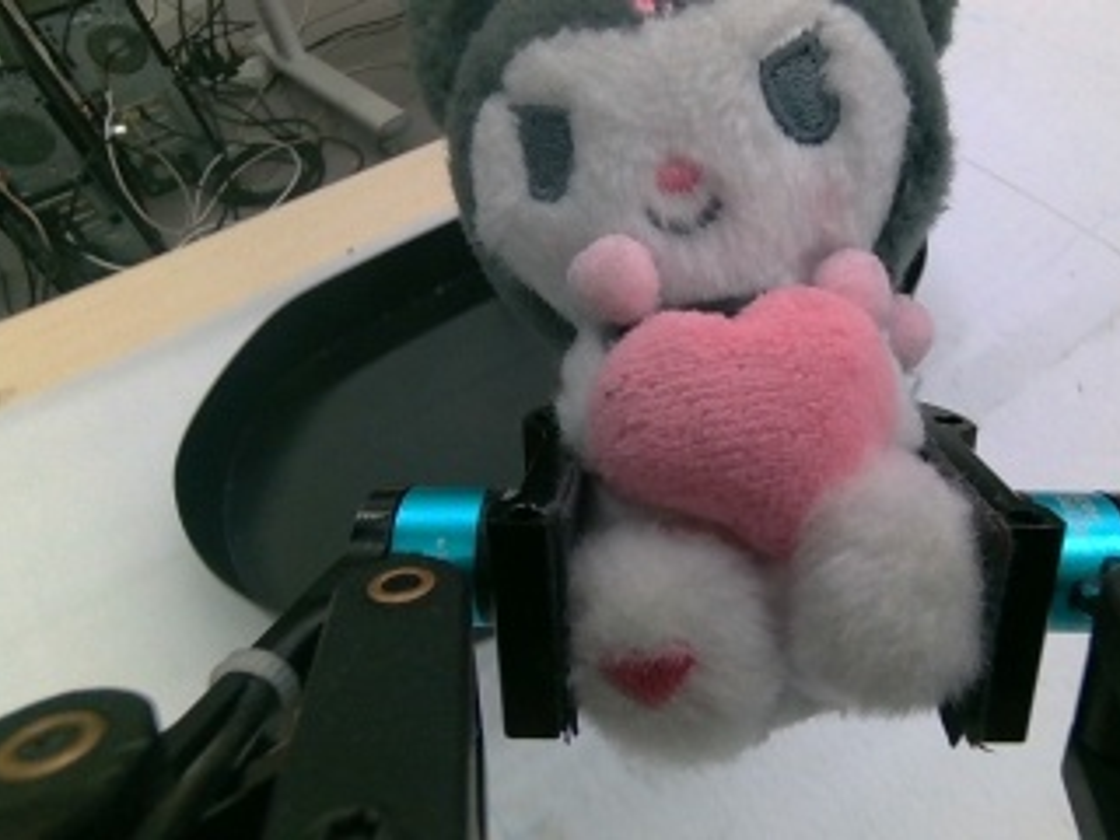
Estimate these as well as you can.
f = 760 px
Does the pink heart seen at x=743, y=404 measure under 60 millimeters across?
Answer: Yes.
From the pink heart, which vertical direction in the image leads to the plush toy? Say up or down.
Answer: Up.
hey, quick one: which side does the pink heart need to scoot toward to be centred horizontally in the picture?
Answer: Left.
